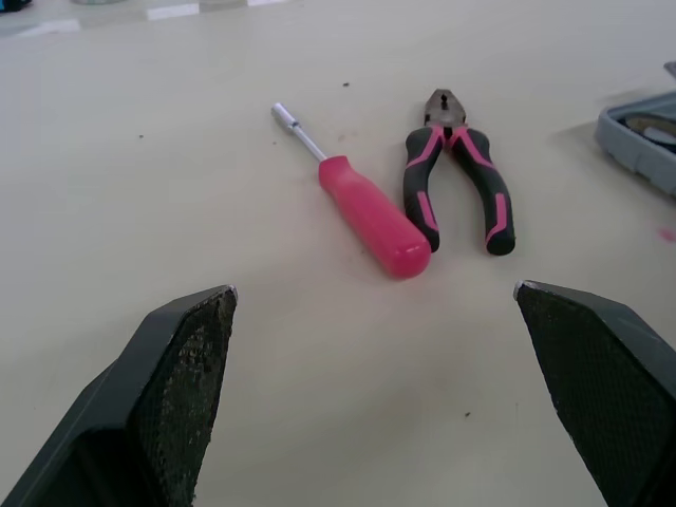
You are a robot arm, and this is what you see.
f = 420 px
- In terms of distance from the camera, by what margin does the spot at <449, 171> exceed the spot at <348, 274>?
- Relative to the spot at <348, 274>, the spot at <449, 171> is further back by 5.9 centimetres.
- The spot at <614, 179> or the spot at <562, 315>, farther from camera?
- Of the spot at <614, 179> and the spot at <562, 315>, the more remote from the camera is the spot at <614, 179>.
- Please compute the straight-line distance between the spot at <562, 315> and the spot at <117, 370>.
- As the crow flies, the spot at <562, 315> to the spot at <117, 370> is 8.1 centimetres.
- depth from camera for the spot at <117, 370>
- The picture puts the spot at <117, 370> at a depth of 6.2 centimetres.
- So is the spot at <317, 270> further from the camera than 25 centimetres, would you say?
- no
